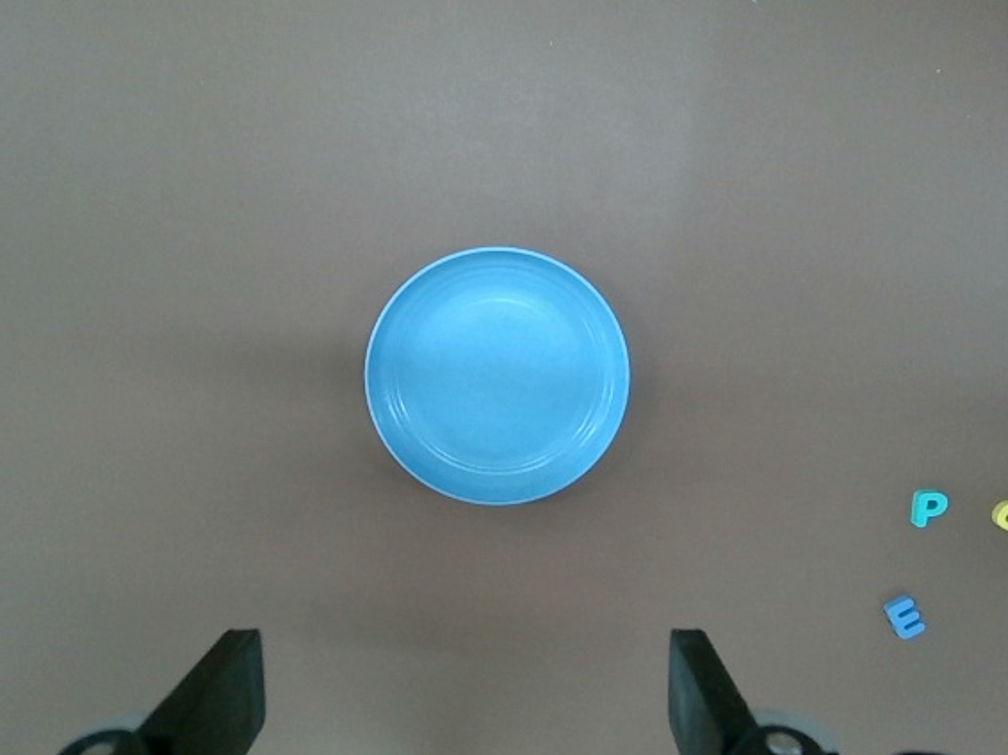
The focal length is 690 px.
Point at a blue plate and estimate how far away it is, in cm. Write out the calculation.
Location: (495, 371)
Endpoints: (365, 376), (629, 376)
Size in pixels = 629 - 365 = 264 px
Physical size ≈ 19.7 cm
Depth = focal length · physical size / size in pixels = 690 · 19.7 / 264 = 51.5 cm
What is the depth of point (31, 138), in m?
0.490
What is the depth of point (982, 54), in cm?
50.3
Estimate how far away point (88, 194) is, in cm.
50.0
